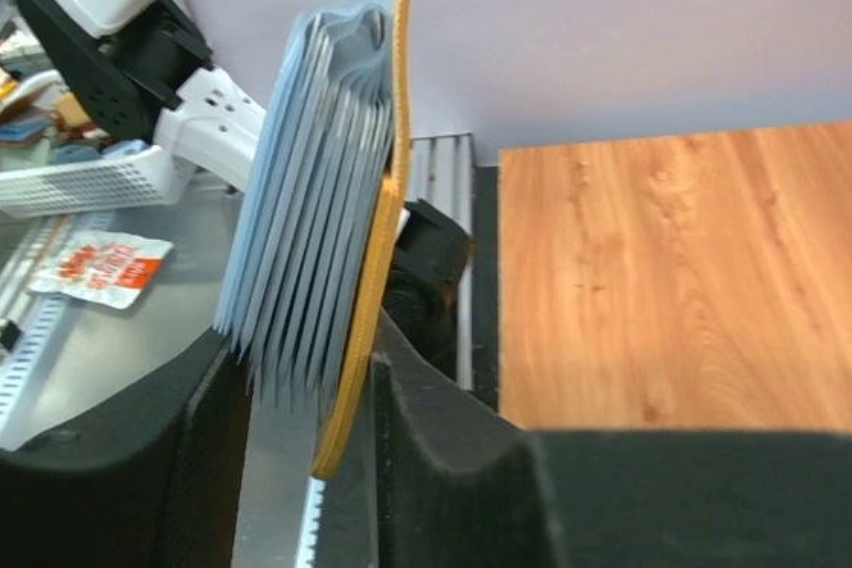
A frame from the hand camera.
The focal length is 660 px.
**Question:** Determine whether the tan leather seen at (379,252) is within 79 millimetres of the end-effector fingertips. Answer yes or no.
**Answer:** Yes

